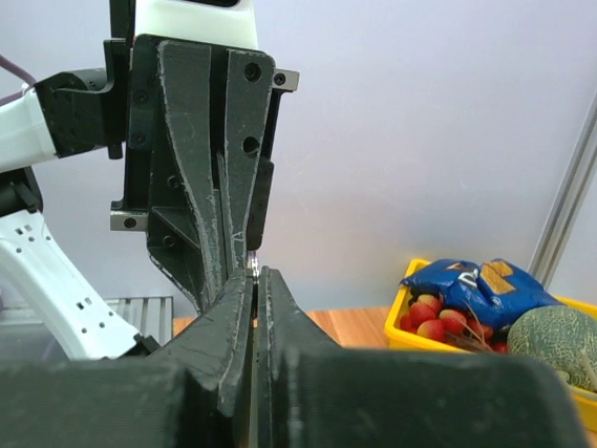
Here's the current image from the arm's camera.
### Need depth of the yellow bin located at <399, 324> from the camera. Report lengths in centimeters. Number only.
71.3

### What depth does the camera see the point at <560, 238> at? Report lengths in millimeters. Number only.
904

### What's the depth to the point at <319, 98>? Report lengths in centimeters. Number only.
69.5

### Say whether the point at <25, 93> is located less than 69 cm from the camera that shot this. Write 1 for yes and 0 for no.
1

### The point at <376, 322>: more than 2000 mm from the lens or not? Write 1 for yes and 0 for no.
0

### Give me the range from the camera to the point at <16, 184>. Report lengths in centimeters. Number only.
45.9

